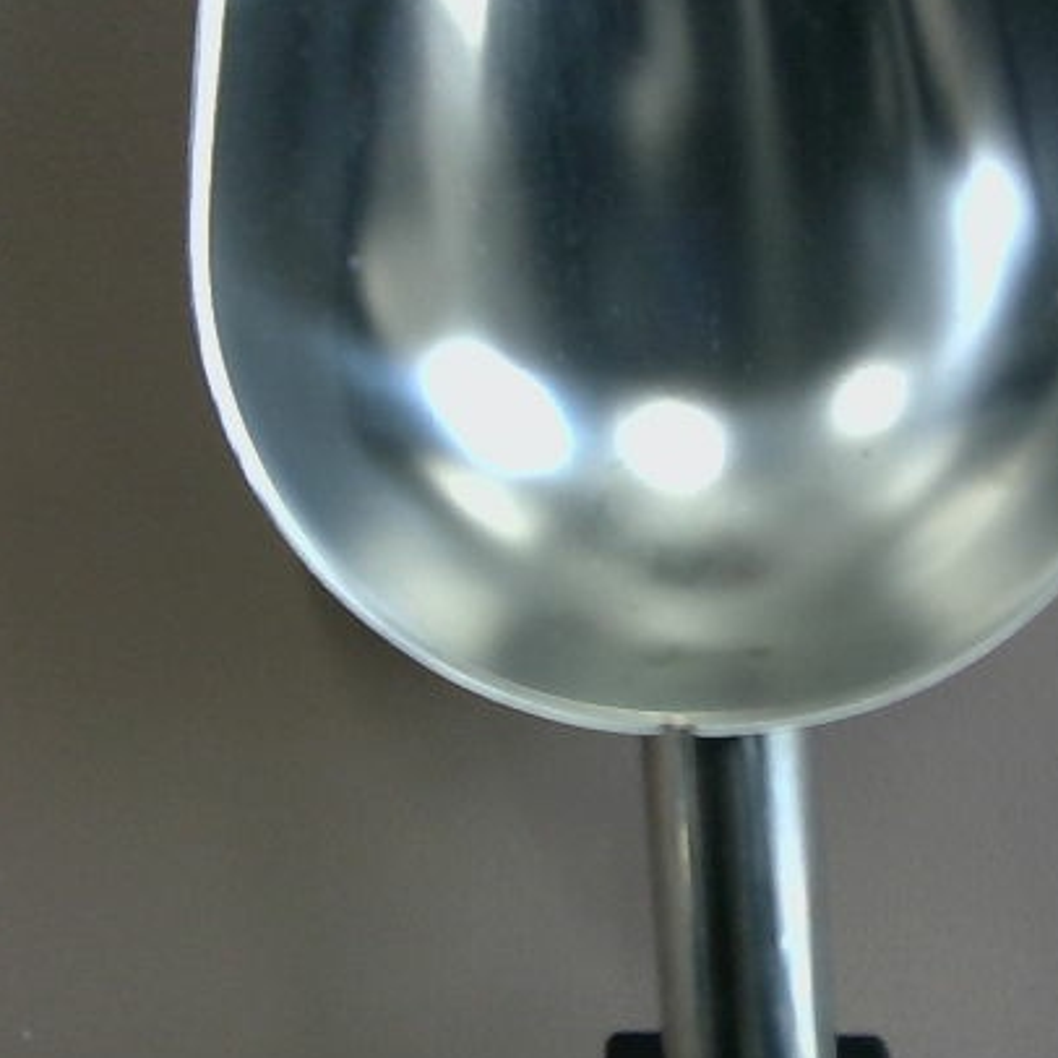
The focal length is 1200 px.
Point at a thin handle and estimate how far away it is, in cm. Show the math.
Position in the image: (746, 994)
Edges: (657, 908), (816, 896)
Span in the image = sqrt((816 - 657)**2 + (908 - 896)**2) = 159 px
Real span ~ 1.6 cm
Depth = focal length * real span / span in the image = 1200 * 1.6 / 159 = 12.1 cm
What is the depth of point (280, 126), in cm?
12.8
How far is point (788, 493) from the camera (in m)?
0.132
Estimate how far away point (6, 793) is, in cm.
17.6
